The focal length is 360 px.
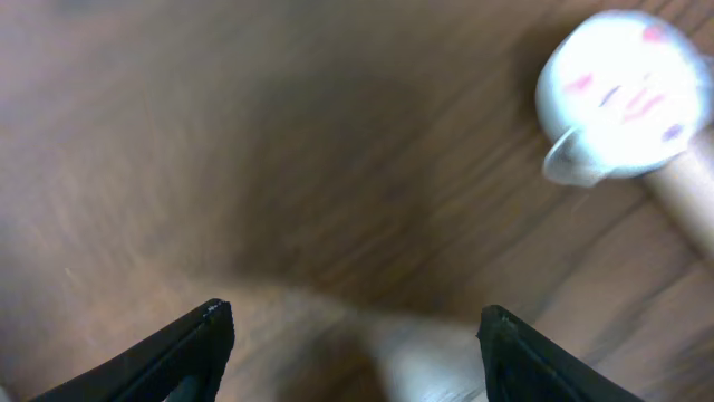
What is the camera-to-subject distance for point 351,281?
0.137m

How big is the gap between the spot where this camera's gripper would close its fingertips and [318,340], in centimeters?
4.7

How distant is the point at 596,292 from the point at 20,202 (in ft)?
0.780

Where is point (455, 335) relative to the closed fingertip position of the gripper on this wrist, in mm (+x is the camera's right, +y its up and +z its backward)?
(37, -14, -35)

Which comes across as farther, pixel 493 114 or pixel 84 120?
pixel 84 120

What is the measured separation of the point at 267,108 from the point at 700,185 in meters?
0.150

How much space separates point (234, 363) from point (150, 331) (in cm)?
3.9

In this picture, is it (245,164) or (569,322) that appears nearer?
(569,322)

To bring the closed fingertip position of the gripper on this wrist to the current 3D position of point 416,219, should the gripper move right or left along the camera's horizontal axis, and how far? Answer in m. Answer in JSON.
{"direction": "right", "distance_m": 0.024}

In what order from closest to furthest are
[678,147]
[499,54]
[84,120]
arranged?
1. [678,147]
2. [499,54]
3. [84,120]

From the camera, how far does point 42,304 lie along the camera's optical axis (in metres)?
0.154

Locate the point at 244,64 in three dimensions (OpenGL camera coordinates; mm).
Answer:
(-46, 57, -151)

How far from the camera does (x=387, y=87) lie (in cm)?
14.1

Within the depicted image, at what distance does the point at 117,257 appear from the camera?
0.151 m

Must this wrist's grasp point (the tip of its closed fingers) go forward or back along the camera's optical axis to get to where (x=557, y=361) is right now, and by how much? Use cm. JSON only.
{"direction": "back", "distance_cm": 2.8}

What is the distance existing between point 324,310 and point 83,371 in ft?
0.348

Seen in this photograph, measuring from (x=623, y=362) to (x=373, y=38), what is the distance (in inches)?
5.80

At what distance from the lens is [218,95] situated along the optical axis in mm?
151

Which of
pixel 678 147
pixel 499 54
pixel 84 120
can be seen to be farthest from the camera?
pixel 84 120

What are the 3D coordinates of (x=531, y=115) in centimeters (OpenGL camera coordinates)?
(6.6, 3.1, -13.3)

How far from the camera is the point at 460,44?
139 millimetres

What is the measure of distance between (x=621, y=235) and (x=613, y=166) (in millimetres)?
28

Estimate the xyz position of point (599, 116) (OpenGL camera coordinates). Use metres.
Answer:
(0.076, 0.026, -0.111)

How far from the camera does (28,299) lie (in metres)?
0.155

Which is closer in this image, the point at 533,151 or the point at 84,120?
the point at 533,151

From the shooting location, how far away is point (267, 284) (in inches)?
5.55

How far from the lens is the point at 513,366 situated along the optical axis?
7.8 cm
